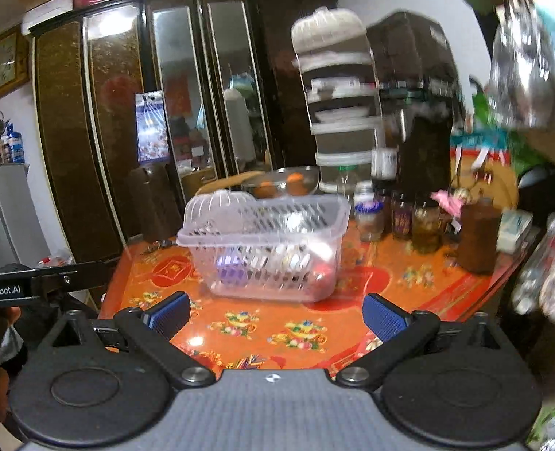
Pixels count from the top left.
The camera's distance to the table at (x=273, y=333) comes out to 377 millimetres.
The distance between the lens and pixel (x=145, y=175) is 803 millimetres.
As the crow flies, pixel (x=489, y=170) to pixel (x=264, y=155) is 1170 millimetres.
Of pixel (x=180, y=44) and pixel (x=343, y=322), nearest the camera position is pixel (x=343, y=322).
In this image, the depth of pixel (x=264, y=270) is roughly 425 millimetres.
